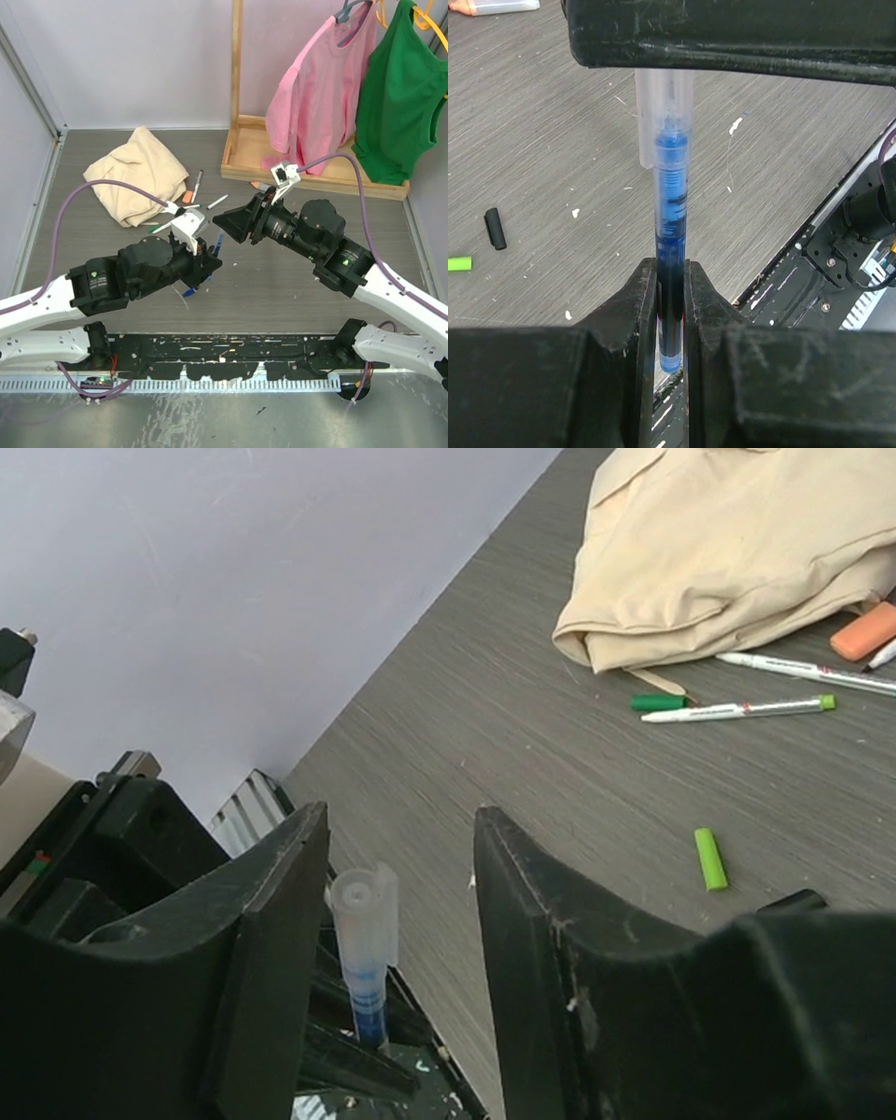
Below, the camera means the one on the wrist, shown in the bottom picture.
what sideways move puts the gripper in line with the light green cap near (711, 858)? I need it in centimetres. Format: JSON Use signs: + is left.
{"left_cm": -19.7}
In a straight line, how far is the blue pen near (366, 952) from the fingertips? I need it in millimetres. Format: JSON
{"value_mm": 32}
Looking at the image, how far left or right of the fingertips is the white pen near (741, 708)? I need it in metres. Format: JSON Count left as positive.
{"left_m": -0.238}
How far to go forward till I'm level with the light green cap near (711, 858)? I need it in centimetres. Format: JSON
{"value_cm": 12.0}
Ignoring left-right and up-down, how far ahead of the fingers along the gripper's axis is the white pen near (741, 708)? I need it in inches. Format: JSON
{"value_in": 8.7}
